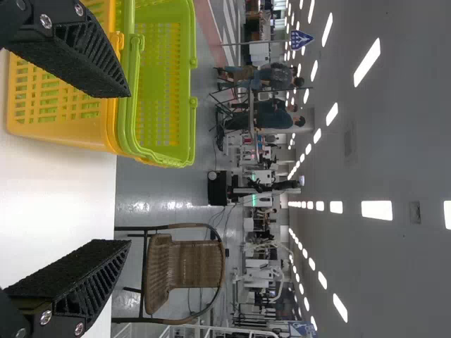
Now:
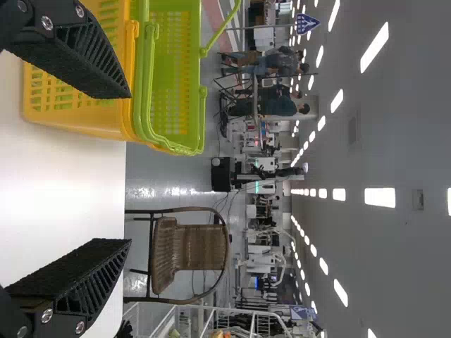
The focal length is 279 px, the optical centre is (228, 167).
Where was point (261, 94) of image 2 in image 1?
[257, 107]
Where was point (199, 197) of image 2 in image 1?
[195, 211]
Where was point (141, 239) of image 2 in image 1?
[134, 257]
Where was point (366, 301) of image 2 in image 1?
[367, 317]
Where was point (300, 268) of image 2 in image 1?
[299, 282]
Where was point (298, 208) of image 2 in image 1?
[295, 221]
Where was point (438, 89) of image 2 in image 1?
[431, 102]
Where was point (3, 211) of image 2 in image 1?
out of view
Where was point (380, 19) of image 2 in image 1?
[372, 35]
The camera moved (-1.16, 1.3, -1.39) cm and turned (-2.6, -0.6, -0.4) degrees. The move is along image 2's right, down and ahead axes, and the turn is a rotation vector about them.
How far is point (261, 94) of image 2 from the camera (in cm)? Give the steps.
Match in image 1: (257, 107)
Lens distortion: small
With the camera's turn undone = (257, 107) rotated by (2.6, 0.6, 0.4) degrees = (261, 94)
Disparity in x = 261 - 261 = 0 px, too small to triangulate
Estimated depth: about 581.1 cm
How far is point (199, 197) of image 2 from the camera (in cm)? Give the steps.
Match in image 1: (195, 211)
Lens distortion: small
With the camera's turn undone = (195, 211) rotated by (2.6, 0.6, 0.4) degrees = (198, 198)
Disparity in x = 198 - 199 = -1 px, too small to triangulate
Estimated depth: about 390.8 cm
